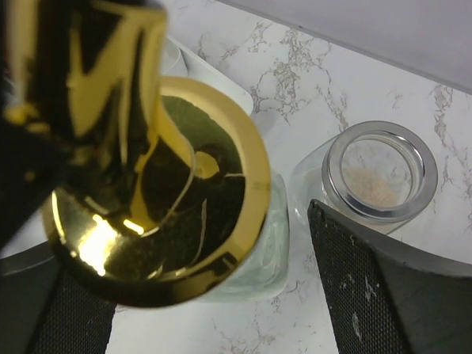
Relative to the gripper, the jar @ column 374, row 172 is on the right.
